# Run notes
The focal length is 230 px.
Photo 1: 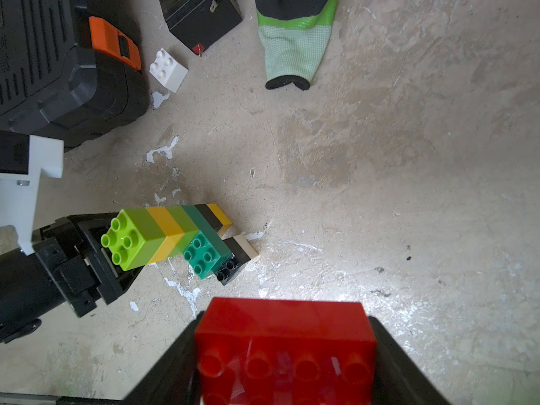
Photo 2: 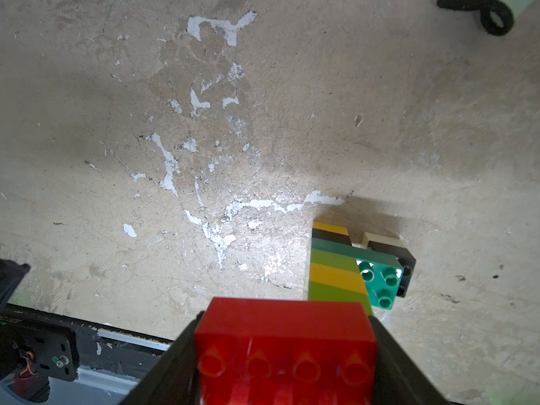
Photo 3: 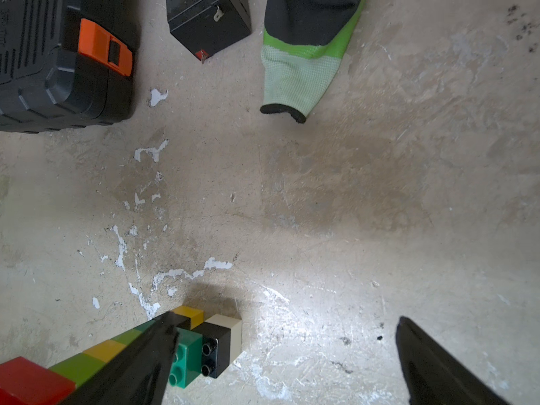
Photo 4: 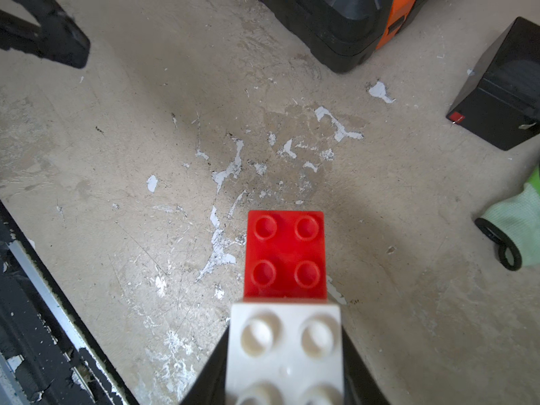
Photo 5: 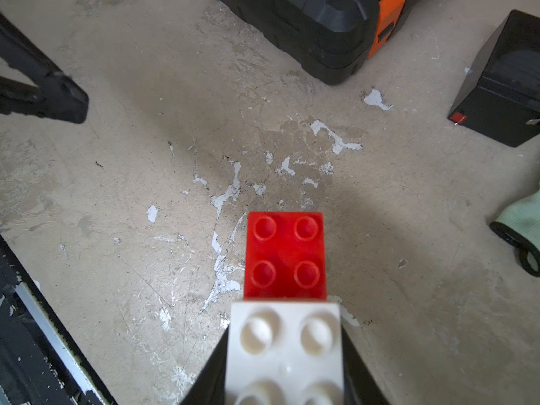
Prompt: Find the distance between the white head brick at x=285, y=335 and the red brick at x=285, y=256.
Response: 0.029 meters.

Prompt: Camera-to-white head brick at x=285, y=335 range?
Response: 0.065 meters.

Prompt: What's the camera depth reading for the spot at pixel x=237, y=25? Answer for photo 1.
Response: 0.267 meters.

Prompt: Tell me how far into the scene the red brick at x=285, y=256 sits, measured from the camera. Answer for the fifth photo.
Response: 0.089 meters.

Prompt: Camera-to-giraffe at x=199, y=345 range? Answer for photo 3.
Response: 0.197 meters.

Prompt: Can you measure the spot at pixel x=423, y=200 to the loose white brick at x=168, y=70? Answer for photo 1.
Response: 0.312 meters.

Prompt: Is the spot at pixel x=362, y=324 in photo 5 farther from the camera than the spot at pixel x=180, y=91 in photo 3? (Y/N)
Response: N.

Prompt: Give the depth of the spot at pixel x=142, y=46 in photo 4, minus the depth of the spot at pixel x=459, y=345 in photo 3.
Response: 0.138 meters.

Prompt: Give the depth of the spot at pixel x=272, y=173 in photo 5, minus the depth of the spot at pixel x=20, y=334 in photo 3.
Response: -0.158 meters.

